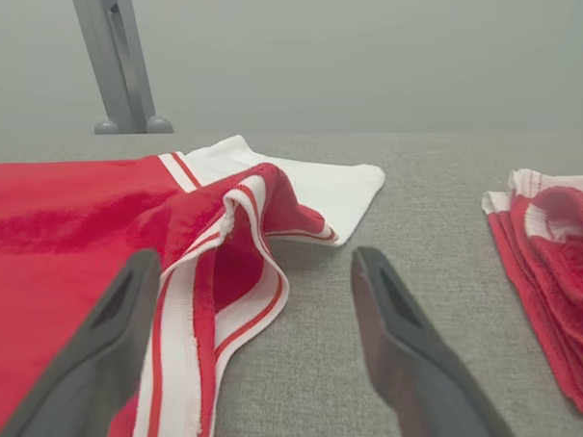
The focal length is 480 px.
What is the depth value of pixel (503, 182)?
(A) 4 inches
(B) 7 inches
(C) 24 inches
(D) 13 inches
D

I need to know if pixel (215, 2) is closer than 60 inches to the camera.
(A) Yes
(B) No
A

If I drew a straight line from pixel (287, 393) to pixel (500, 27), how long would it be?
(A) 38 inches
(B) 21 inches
B

